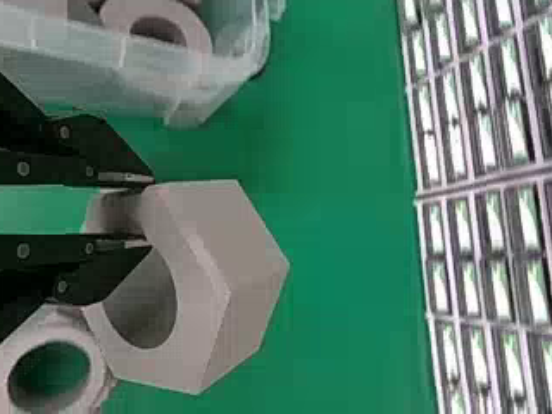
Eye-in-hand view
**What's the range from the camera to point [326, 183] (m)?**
0.470 metres

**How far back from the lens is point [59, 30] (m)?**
0.228 metres

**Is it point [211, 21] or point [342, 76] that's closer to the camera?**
Point [211, 21]

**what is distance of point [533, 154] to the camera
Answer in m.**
0.383 metres

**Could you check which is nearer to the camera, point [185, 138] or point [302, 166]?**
Point [185, 138]

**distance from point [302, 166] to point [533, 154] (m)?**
0.257 metres

